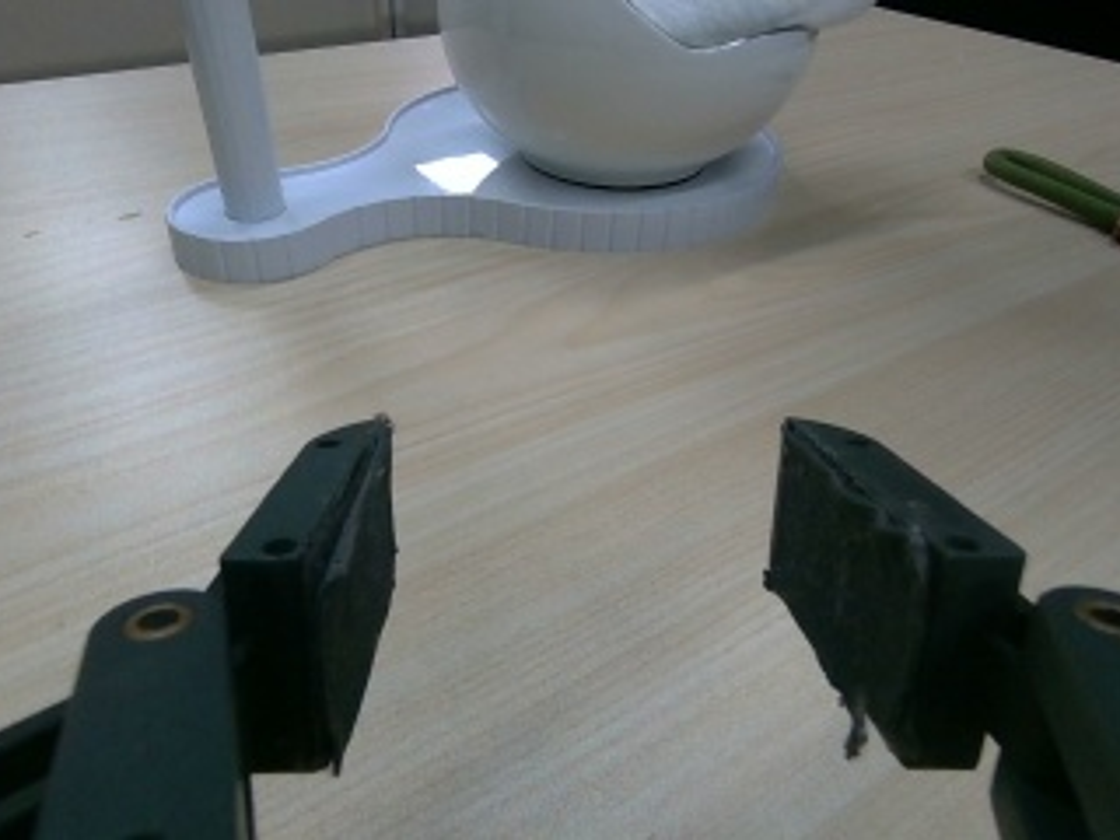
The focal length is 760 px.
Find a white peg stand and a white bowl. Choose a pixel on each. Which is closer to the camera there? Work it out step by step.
White peg stand: at (439, 183), depth ≈ 27.9 cm
White bowl: at (621, 106), depth ≈ 23.8 cm
Depths: 23.8 < 27.9
Closer: white bowl
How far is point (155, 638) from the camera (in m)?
0.064
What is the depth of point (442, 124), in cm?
32.8
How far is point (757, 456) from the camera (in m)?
0.190
